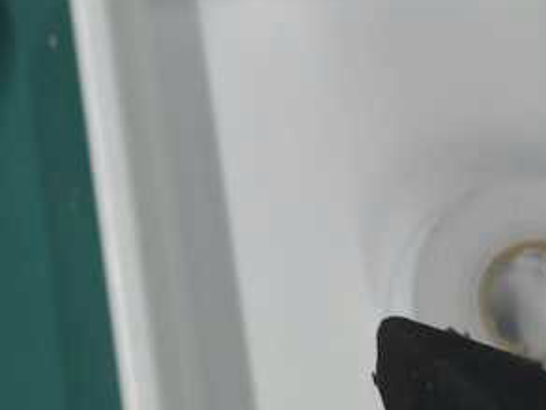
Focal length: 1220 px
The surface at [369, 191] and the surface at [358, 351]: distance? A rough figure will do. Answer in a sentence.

That's roughly 5 cm.

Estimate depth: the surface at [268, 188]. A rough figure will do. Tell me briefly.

Approximately 35 cm.

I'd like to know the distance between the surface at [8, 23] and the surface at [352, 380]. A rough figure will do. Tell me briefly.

~14 cm

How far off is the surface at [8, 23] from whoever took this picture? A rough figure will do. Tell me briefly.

Maybe 35 cm.

